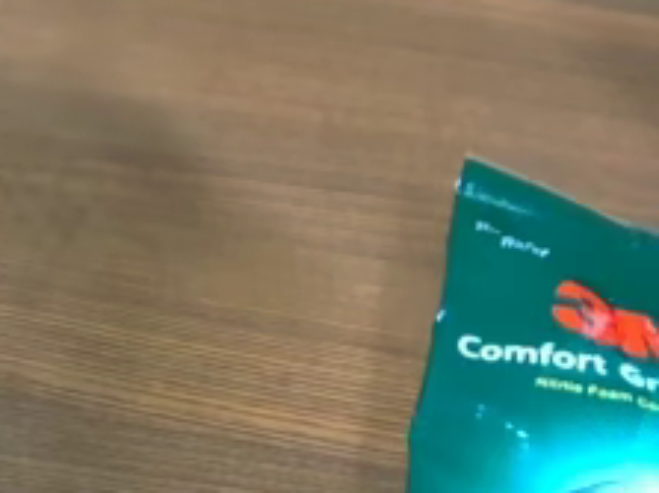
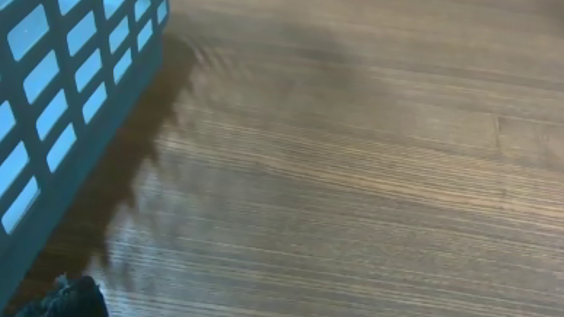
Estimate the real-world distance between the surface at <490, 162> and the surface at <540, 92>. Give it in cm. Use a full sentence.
The real-world distance between the surface at <490, 162> and the surface at <540, 92> is approximately 10.7 cm.
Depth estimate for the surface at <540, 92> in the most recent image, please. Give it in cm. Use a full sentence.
The surface at <540, 92> in the most recent image lies at roughly 37.1 cm from the camera.
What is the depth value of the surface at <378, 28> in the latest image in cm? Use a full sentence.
From the lens, the surface at <378, 28> in the latest image is about 43.9 cm away.
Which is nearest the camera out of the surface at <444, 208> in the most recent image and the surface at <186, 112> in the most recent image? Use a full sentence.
Between the surface at <186, 112> in the most recent image and the surface at <444, 208> in the most recent image, the nearer to the camera turns out to be the surface at <444, 208> in the most recent image.
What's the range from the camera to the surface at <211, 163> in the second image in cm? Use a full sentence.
The surface at <211, 163> in the second image lies at roughly 32.1 cm from the camera.
